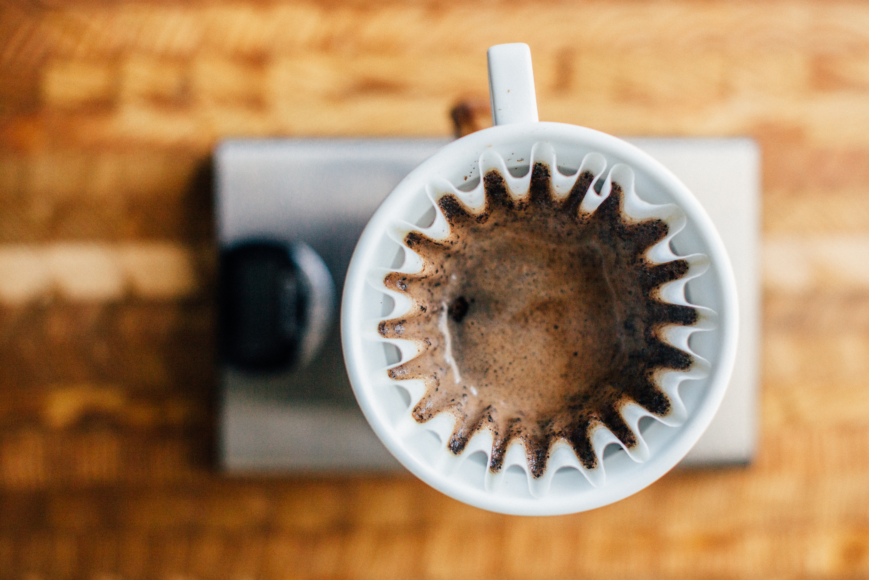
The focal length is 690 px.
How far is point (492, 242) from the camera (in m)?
0.267
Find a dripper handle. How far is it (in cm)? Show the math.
Location: (512, 84)
Opposite edges: (507, 44), (515, 122)
Span in the image = √((515 − 507)² + (122 − 44)²) = 78 px
Actual span ≈ 2.2 cm
Depth = focal length × actual span ÷ span in the image = 690 × 2.2 ÷ 78 = 19.5 cm
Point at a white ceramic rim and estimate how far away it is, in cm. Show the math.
Location: (400, 209)
Opposite edges: (354, 254), (726, 379)
Span in the image = √((726 − 354)² + (379 − 254)²) = 392 px
Actual span ≈ 11.1 cm
Depth = focal length × actual span ÷ span in the image = 690 × 11.1 ÷ 392 = 19.5 cm
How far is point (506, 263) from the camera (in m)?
0.272
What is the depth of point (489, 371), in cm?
27.0
